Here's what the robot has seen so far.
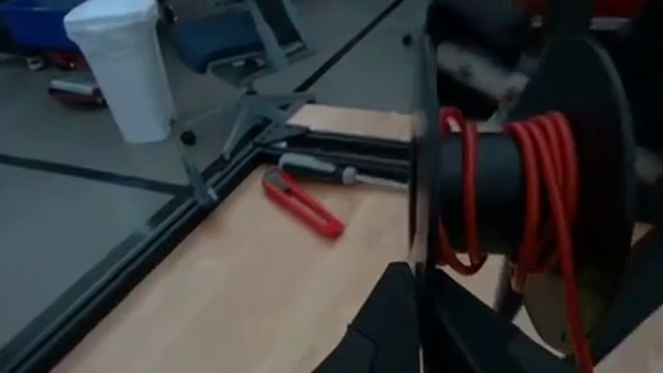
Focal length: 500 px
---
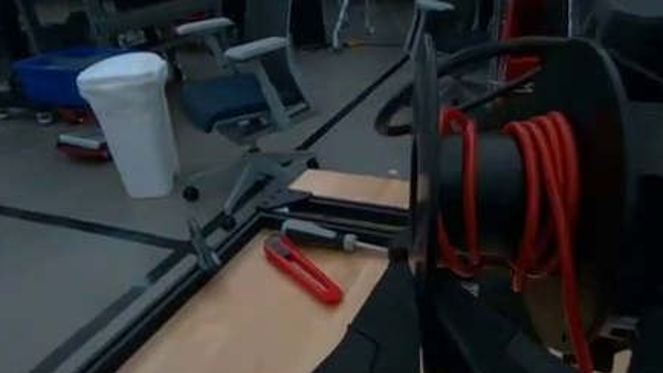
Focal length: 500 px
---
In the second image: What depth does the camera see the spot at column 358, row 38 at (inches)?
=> 202.1 inches.
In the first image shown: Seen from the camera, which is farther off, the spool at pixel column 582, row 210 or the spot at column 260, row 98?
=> The spot at column 260, row 98.
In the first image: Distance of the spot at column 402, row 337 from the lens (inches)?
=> 2.8 inches.
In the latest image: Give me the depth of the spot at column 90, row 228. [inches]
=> 93.0 inches.
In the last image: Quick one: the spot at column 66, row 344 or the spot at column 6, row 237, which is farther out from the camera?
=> The spot at column 6, row 237.
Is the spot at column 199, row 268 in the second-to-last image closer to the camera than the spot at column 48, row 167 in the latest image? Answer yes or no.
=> Yes.
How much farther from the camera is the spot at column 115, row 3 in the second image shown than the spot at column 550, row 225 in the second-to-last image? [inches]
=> 143.2 inches.
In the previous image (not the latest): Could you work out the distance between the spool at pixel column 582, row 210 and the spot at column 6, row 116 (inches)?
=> 137.9 inches.
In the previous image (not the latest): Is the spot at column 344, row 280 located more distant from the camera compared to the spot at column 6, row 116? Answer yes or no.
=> No.
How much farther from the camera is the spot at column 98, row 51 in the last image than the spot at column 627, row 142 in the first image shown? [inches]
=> 117.4 inches.
